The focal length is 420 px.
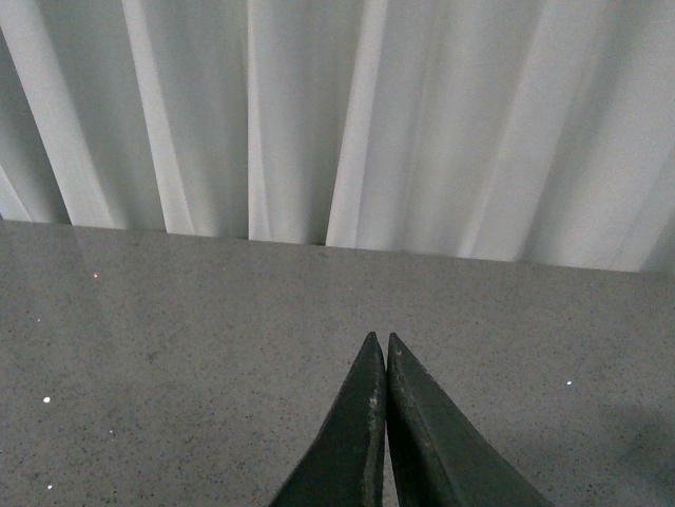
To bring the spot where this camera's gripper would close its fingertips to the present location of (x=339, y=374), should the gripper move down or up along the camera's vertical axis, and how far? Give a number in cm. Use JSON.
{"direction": "down", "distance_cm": 9.6}

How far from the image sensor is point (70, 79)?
516 mm

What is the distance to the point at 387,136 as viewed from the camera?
20.85 inches

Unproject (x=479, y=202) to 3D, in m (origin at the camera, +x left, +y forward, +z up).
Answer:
(-0.198, 0.586, 0.080)

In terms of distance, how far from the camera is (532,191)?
22.36 inches

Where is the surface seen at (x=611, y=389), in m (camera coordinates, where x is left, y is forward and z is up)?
(-0.282, 0.429, -0.133)

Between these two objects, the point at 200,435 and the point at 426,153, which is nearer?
the point at 200,435

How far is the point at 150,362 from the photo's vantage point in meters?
0.435

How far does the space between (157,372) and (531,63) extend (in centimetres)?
52.4

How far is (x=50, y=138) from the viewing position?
1.863ft

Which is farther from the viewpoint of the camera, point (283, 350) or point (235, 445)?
point (283, 350)

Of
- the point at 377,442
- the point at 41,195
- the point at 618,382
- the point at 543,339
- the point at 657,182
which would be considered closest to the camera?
the point at 377,442

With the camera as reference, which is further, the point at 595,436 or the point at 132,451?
the point at 595,436

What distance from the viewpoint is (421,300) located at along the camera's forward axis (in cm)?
54.0

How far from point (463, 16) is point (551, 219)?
30.9cm

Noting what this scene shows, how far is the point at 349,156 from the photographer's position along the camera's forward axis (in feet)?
1.762

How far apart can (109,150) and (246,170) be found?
19.0 centimetres

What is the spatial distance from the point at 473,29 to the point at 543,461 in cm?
44.6

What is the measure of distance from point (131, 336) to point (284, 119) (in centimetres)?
31.1

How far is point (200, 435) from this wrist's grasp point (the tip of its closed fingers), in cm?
32.3

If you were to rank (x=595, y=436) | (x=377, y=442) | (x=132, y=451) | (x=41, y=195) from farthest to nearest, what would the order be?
(x=41, y=195)
(x=595, y=436)
(x=132, y=451)
(x=377, y=442)

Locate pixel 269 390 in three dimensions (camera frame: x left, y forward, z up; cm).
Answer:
(6.6, 41.1, -12.7)

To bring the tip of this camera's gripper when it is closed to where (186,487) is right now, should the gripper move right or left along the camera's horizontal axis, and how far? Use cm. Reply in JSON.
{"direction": "left", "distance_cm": 12.8}

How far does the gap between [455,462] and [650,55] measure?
22.83 inches

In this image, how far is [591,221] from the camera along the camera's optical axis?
59.1 cm

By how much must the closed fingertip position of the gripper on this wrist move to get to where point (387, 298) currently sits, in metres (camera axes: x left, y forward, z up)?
(-0.056, 0.440, -0.028)

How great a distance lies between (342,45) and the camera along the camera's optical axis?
50.6cm
